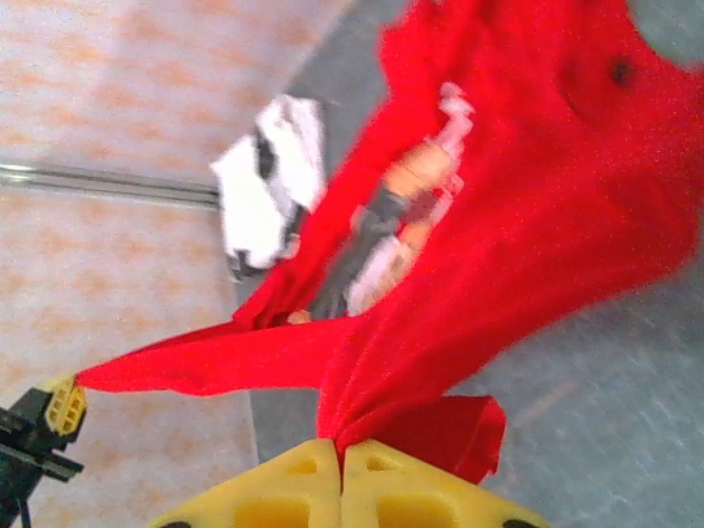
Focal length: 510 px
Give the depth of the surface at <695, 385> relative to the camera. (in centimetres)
33.0
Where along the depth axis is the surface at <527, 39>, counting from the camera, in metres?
0.387
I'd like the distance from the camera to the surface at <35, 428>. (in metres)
0.490
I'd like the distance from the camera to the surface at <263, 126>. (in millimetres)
724
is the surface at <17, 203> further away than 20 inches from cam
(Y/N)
Y
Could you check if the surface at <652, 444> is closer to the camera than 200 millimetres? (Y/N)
N
